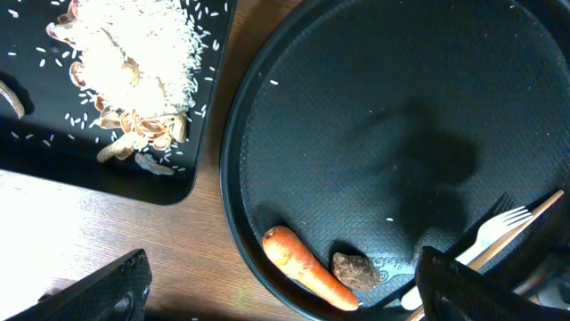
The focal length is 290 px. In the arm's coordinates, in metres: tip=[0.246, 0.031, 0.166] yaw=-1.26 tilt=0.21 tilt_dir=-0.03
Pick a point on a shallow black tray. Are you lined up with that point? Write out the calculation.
Shallow black tray: at (64, 163)
Going straight down, the gripper lands at: (271, 149)
Error right in the image: about -0.174 m
Error up in the image: about -0.007 m
Image right, in the arm's axes = (cos(yaw), sin(yaw)) = (cos(-1.26), sin(-1.26)) = (0.306, -0.952)
Image up, in the arm's axes = (-sin(yaw), cos(yaw)) = (0.952, 0.306)
Move = error right * image right + error up * image up = -0.174 * (0.306, -0.952) + (-0.007) * (0.952, 0.306) = (-0.060, 0.164) m
Goal = tip + move = (0.246, 0.031) + (-0.060, 0.164) = (0.186, 0.195) m
Distance to move = sqrt((-0.060)^2 + 0.164^2) = 0.175 m
Lined up (within 0.02 m)? 0.175 >= 0.02, so no
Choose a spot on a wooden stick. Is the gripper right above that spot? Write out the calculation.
Wooden stick: at (501, 243)
Going straight down, the gripper lands at: (271, 149)
Error right in the image: about 0.240 m
Error up in the image: about -0.102 m
Image right, in the arm's axes = (cos(yaw), sin(yaw)) = (cos(-1.26), sin(-1.26)) = (0.306, -0.952)
Image up, in the arm's axes = (-sin(yaw), cos(yaw)) = (0.952, 0.306)
Move = error right * image right + error up * image up = 0.240 * (0.306, -0.952) + (-0.102) * (0.952, 0.306) = (-0.024, -0.260) m
Goal = tip + move = (0.246, 0.031) + (-0.024, -0.260) = (0.222, -0.229) m
Distance to move = sqrt((-0.024)^2 + (-0.260)^2) = 0.261 m
Lined up (within 0.02 m)? 0.261 >= 0.02, so no
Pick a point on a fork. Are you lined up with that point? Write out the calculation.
Fork: at (508, 221)
Going straight down, the gripper lands at: (271, 149)
Error right in the image: about 0.247 m
Error up in the image: about -0.079 m
Image right, in the arm's axes = (cos(yaw), sin(yaw)) = (cos(-1.26), sin(-1.26)) = (0.306, -0.952)
Image up, in the arm's axes = (-sin(yaw), cos(yaw)) = (0.952, 0.306)
Move = error right * image right + error up * image up = 0.247 * (0.306, -0.952) + (-0.079) * (0.952, 0.306) = (0.000, -0.259) m
Goal = tip + move = (0.246, 0.031) + (0.000, -0.259) = (0.246, -0.228) m
Distance to move = sqrt(0.000^2 + (-0.259)^2) = 0.259 m
Lined up (within 0.02 m)? 0.259 >= 0.02, so no
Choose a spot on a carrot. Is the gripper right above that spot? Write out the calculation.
Carrot: at (288, 252)
Going straight down, the gripper lands at: (271, 149)
Error right in the image: about 0.013 m
Error up in the image: about -0.088 m
Image right, in the arm's axes = (cos(yaw), sin(yaw)) = (cos(-1.26), sin(-1.26)) = (0.306, -0.952)
Image up, in the arm's axes = (-sin(yaw), cos(yaw)) = (0.952, 0.306)
Move = error right * image right + error up * image up = 0.013 * (0.306, -0.952) + (-0.088) * (0.952, 0.306) = (-0.080, -0.039) m
Goal = tip + move = (0.246, 0.031) + (-0.080, -0.039) = (0.166, -0.008) m
Distance to move = sqrt((-0.080)^2 + (-0.039)^2) = 0.089 m
Lined up (within 0.02 m)? 0.089 >= 0.02, so no
